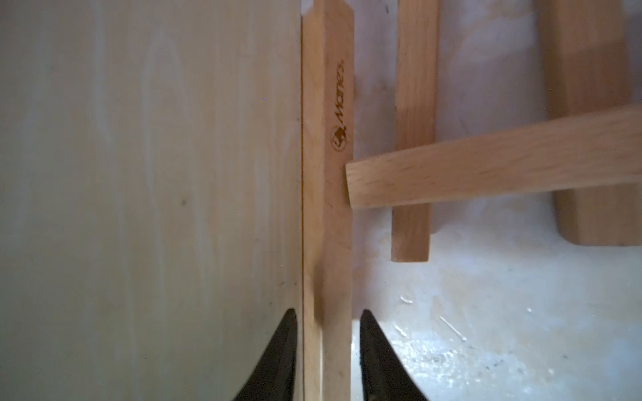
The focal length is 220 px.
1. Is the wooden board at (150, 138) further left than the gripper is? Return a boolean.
true
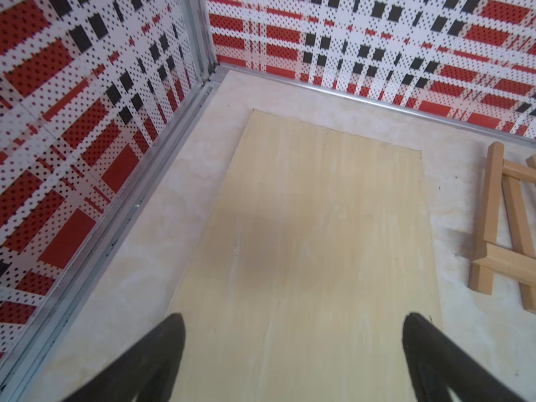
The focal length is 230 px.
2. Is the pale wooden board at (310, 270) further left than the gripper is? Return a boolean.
false
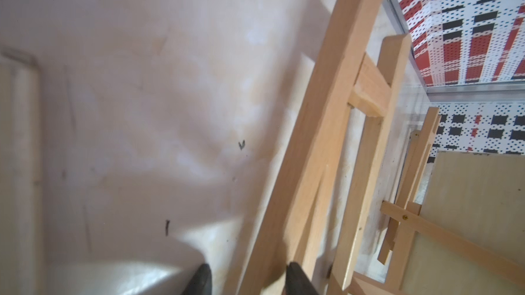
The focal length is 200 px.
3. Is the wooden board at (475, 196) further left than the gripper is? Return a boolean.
false
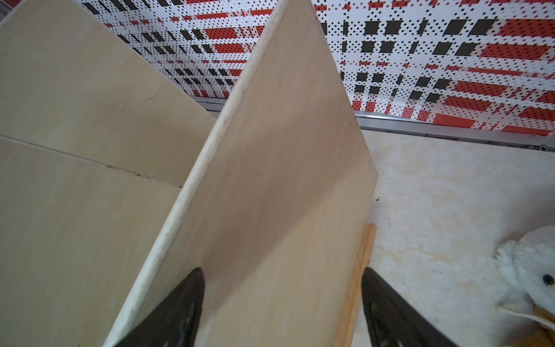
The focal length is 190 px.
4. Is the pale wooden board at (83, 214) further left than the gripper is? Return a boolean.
true
